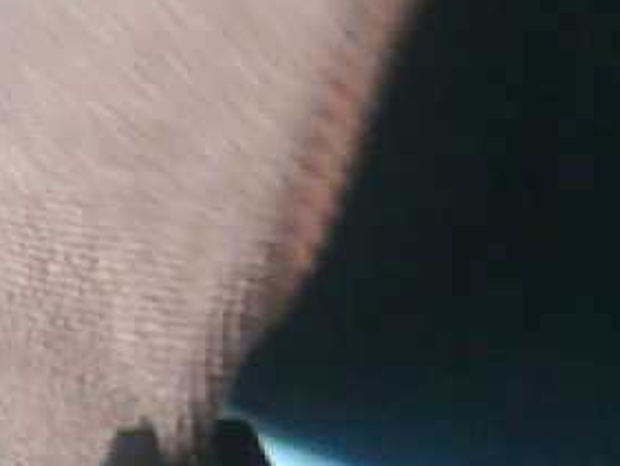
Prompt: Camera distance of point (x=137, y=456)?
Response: Somewhere near 4 inches.

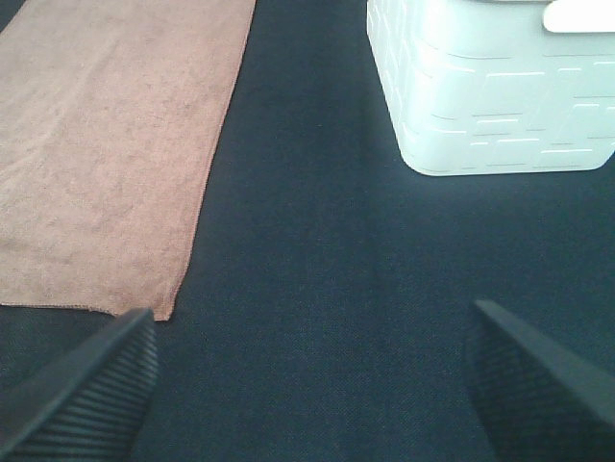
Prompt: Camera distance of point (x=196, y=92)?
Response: Somewhere near 22 inches.

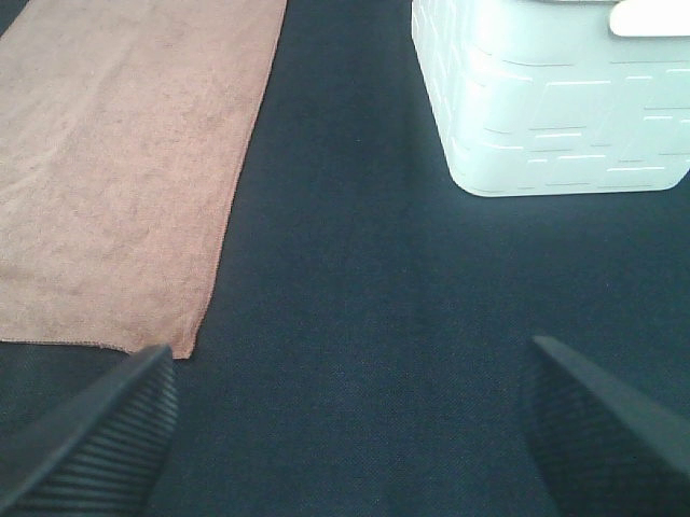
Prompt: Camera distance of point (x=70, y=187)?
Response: Somewhere near 19 inches.

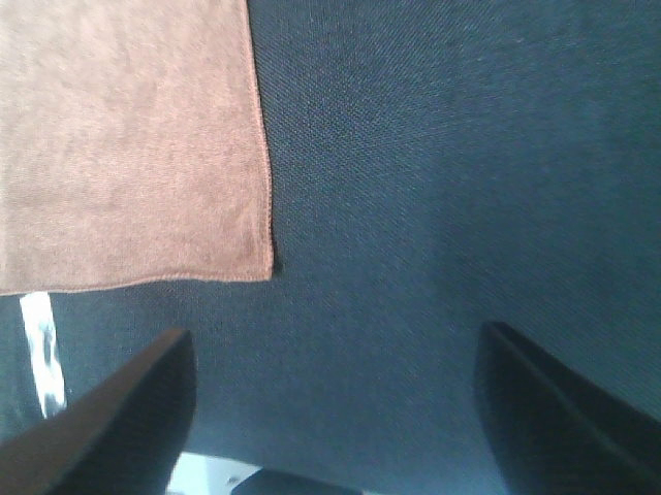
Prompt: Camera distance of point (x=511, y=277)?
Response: Somewhere near 9 inches.

